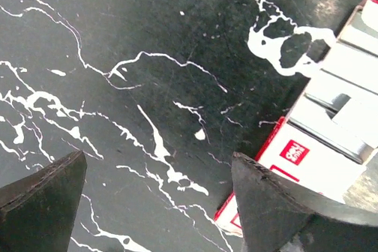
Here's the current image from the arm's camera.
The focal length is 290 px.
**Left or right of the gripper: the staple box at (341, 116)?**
right

